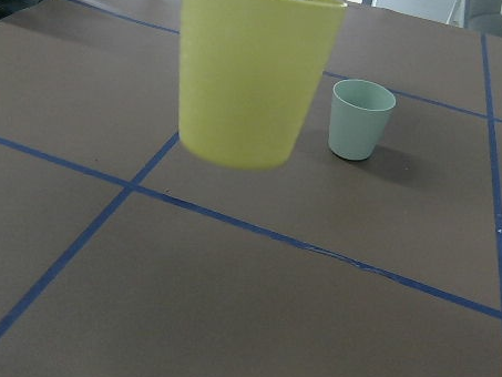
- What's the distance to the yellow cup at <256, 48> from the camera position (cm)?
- The image puts the yellow cup at <256, 48> at a depth of 25.5cm.
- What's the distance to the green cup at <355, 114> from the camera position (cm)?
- The image puts the green cup at <355, 114> at a depth of 60.9cm.
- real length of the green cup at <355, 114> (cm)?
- Tip to tip, the green cup at <355, 114> measures about 10.3cm.
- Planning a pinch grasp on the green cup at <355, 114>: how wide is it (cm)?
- The span of the green cup at <355, 114> from edge to edge is 6.6cm.
